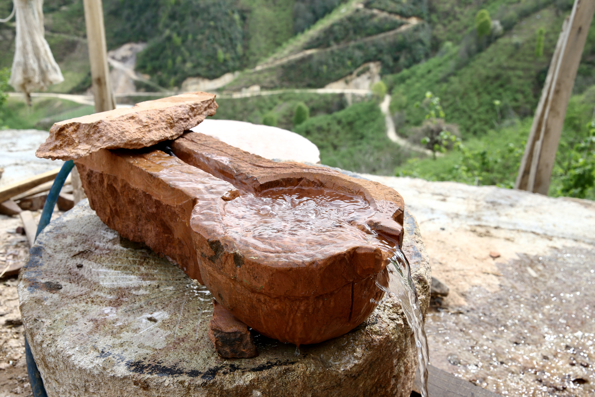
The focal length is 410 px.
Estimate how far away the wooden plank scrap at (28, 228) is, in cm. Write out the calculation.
Opposite edges: (22, 210), (33, 244)
True size ~ 26.5 cm
Apparent size = sqrt((33 - 22)**2 + (244 - 210)**2) = 36 px
Distance from the camera = focal length * true size / apparent size = 410 * 26.5 / 36 = 301.8 cm
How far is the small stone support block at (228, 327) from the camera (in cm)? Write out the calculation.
Opposite edges: (214, 299), (243, 357)
True size ~ 19.6 cm
Apparent size = sqrt((243 - 214)**2 + (357 - 299)**2) = 65 px
Distance from the camera = focal length * true size / apparent size = 410 * 19.6 / 65 = 123.6 cm
